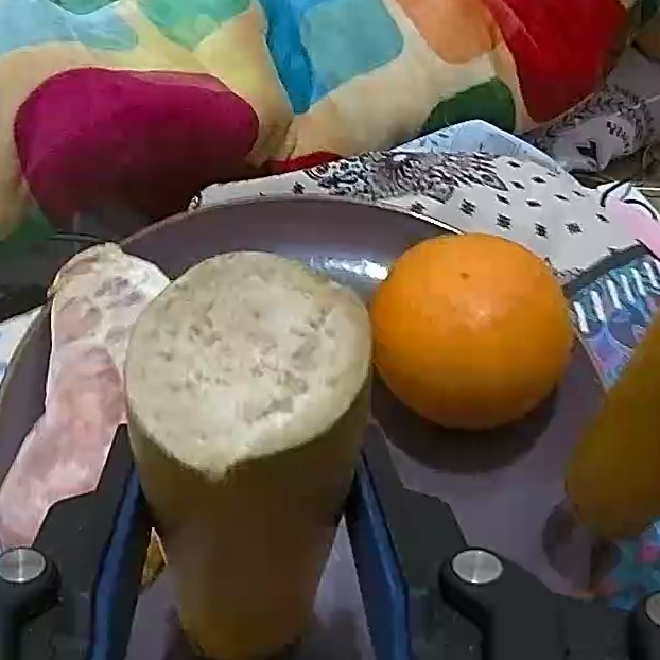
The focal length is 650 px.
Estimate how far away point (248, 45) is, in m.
0.448
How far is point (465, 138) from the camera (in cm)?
45.6
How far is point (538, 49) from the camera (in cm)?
50.4
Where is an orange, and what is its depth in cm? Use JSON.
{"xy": [470, 314], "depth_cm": 17.6}
